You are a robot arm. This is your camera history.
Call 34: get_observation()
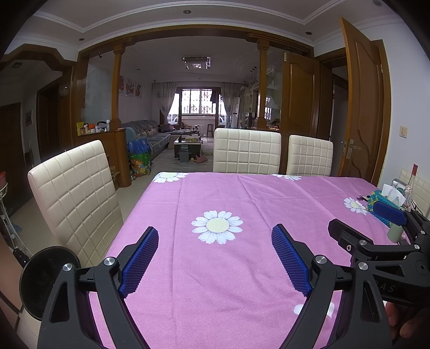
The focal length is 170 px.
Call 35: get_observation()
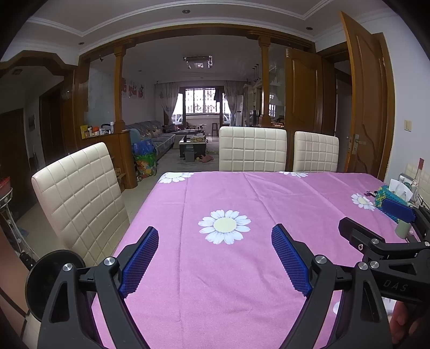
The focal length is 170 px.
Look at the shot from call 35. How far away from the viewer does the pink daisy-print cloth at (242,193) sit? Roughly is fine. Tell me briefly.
About 0.6 meters.
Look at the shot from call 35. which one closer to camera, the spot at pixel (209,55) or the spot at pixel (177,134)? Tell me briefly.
The spot at pixel (209,55), it seems.
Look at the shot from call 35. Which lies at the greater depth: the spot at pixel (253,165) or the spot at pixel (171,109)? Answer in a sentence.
That's the spot at pixel (171,109).
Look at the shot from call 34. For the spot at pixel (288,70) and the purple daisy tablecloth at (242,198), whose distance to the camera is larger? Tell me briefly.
Probably the spot at pixel (288,70).
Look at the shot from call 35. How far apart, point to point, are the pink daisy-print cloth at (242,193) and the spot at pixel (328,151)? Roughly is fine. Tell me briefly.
~0.8 meters
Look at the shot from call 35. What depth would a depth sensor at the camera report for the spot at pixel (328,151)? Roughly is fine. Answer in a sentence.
The depth is 0.9 meters.
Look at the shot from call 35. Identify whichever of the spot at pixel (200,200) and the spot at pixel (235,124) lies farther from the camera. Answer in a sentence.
The spot at pixel (235,124) is the farther one.
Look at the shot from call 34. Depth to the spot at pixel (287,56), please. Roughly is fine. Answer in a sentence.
It's 1.6 meters away.
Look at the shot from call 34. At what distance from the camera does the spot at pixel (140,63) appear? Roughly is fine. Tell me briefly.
Looks like 3.0 meters.
